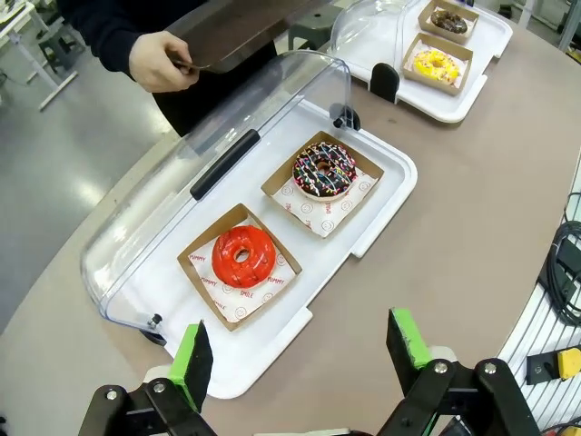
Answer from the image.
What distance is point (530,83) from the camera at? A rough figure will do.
about 55 cm
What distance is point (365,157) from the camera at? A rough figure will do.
about 49 cm
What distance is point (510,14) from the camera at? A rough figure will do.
about 199 cm
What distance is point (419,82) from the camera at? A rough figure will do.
about 56 cm
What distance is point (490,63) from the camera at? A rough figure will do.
about 58 cm
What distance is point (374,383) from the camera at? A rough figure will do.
about 40 cm
